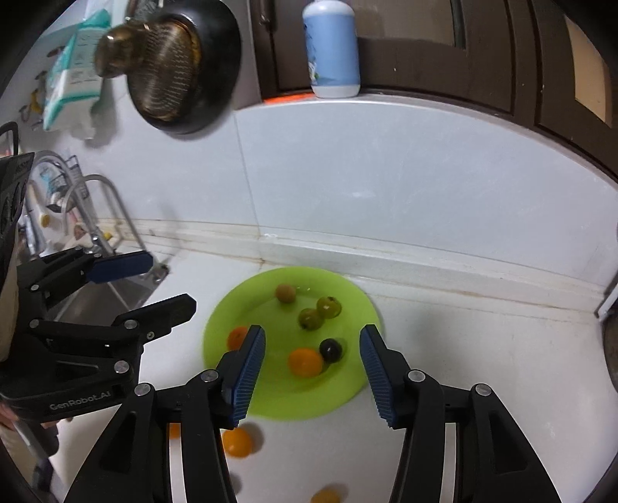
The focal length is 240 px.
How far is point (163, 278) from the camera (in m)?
0.395
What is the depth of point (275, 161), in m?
0.286
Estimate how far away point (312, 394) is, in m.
0.221
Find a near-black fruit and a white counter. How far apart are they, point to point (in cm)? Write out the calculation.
Near-black fruit: at (330, 349), depth: about 24.0 cm
White counter: at (483, 340), depth: about 24.9 cm
Gap across the image: about 21.1 cm
Depth gap = 24.9 - 24.0 = 0.9 cm
Total distance = sqrt(gap across the image^2 + depth gap^2) = sqrt(21.1^2 + 0.9^2) = 21.1 cm
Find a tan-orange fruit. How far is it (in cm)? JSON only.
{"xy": [285, 293], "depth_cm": 31.4}
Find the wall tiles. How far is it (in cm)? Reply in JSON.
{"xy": [386, 175], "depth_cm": 25.4}
